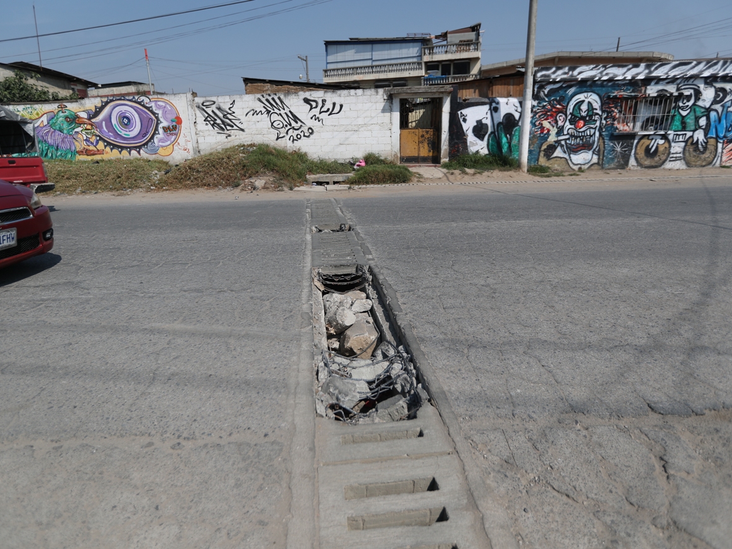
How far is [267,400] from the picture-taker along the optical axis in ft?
9.13

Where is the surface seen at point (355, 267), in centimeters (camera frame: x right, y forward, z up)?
(-12, 540, 8)

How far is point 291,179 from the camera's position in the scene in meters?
14.3

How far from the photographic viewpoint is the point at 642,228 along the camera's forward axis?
6991 millimetres

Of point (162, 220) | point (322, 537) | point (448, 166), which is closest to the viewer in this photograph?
point (322, 537)

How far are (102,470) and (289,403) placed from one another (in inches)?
38.0

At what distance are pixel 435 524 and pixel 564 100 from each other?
16792 mm

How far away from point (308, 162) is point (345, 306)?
495 inches

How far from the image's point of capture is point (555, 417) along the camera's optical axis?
2.60 m

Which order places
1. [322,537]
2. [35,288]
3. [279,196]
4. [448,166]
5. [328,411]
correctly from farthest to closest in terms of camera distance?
[448,166] → [279,196] → [35,288] → [328,411] → [322,537]

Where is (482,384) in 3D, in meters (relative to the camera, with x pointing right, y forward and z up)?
(0.71, 2.94, -0.67)

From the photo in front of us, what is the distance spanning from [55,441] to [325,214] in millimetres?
6882

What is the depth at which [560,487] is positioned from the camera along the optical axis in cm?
213

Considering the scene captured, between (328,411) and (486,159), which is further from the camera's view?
(486,159)

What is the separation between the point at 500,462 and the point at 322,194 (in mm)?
10946

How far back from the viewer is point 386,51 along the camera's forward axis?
1540 inches

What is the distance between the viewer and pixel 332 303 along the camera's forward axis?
183 inches

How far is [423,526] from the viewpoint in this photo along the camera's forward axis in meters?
1.95

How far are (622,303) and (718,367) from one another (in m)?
1.15

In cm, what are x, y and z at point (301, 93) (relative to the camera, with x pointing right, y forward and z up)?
(-223, 1645, 621)

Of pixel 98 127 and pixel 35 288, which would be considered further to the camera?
pixel 98 127

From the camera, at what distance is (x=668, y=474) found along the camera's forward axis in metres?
2.20
